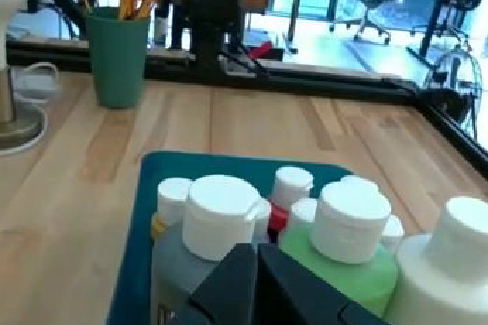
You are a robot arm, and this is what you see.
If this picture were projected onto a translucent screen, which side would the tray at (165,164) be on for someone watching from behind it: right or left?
right
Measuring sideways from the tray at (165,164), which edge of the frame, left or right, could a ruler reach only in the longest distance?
right
